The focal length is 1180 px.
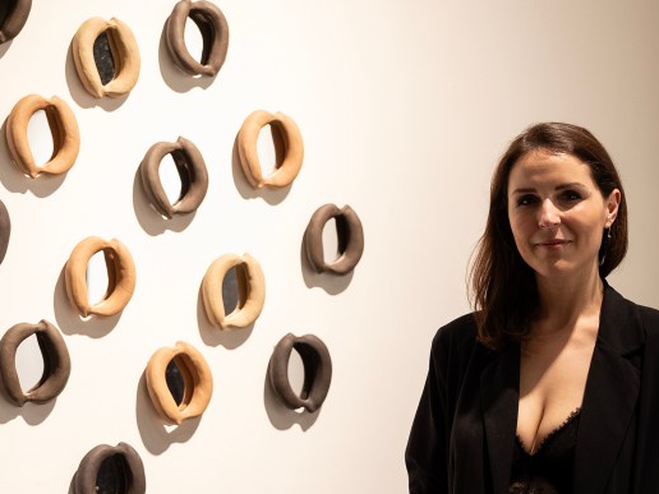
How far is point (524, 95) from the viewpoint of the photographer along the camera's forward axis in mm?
2622

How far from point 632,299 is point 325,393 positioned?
1012mm

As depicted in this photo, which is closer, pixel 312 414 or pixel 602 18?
pixel 312 414

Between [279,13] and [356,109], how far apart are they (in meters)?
0.25

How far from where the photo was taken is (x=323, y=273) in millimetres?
2204

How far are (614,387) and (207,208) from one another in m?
0.76

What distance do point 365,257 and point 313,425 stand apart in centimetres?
35

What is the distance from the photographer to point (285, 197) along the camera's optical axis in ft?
7.06

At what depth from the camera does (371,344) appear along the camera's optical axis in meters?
2.29

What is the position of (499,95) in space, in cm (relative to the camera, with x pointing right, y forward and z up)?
(37, 256, 33)

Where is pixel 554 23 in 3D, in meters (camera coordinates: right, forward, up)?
(0.51, 2.71, 0.50)

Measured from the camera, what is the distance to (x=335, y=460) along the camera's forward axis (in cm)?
221

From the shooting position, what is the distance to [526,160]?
1.72 meters

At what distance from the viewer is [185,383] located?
199 cm

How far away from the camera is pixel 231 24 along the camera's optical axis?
2089 mm

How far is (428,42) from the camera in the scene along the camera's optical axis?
2424 mm

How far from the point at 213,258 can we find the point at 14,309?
0.39 metres

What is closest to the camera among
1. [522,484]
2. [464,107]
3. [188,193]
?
[522,484]

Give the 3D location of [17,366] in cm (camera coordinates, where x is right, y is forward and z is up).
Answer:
(-48, 180, -18)

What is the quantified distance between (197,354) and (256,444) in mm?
225

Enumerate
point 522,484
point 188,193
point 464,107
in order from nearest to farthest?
point 522,484 < point 188,193 < point 464,107

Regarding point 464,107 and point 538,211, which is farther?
point 464,107

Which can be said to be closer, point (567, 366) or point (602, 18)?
point (567, 366)
